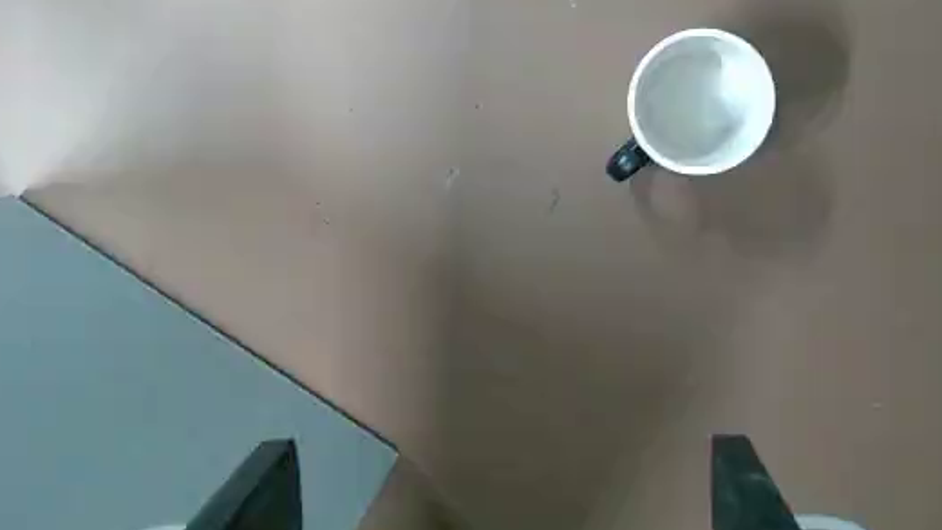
Query: sideways and vertical correction to aim the gripper at the mug?
Result: 12.4 cm right and 8.9 cm up should do it.
Query: Distance from the jaw tips to the mug along the approach axis?
Result: Close to 39.4 cm.
